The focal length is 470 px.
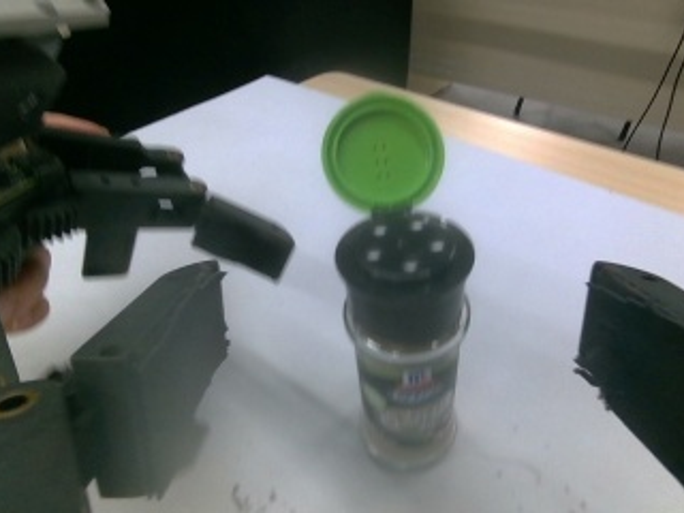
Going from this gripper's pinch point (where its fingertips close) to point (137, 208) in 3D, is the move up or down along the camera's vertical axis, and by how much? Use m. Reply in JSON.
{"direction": "up", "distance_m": 0.024}

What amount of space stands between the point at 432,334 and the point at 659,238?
22.4 centimetres

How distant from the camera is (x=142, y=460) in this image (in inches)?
2.65

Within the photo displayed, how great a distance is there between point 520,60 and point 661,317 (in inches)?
58.42

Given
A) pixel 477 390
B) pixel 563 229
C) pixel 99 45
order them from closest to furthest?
pixel 477 390 → pixel 563 229 → pixel 99 45

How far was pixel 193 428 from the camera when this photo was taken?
215 mm

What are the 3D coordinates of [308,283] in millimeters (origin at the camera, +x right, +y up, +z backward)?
(-20, -16, -280)

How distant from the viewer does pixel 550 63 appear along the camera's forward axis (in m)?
1.296

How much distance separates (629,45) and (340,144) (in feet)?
4.378

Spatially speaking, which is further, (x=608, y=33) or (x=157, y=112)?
(x=608, y=33)

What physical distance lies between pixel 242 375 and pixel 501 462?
127mm

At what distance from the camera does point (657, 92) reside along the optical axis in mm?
1161

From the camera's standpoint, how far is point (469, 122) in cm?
46.5

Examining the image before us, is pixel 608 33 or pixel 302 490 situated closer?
pixel 302 490

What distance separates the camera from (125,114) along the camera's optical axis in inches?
30.02

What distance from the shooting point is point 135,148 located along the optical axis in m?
0.189

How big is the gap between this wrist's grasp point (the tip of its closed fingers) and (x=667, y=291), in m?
0.055

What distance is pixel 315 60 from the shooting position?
3.366 feet

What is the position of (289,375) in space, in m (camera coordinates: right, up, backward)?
(-0.026, -0.059, -0.232)

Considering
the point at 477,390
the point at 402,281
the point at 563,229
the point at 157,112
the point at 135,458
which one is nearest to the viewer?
the point at 135,458

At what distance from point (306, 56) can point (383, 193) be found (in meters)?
0.942

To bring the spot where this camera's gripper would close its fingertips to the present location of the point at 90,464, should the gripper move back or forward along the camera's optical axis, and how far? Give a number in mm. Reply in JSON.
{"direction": "back", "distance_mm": 45}

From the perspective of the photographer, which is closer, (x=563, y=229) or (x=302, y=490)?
(x=302, y=490)

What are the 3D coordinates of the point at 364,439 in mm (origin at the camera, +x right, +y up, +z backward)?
(10, -78, -197)

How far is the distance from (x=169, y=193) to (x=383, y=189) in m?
0.084

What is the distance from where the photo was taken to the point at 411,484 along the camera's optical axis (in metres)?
0.187

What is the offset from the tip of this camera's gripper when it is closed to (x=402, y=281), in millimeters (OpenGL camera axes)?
(3, 0, -15)
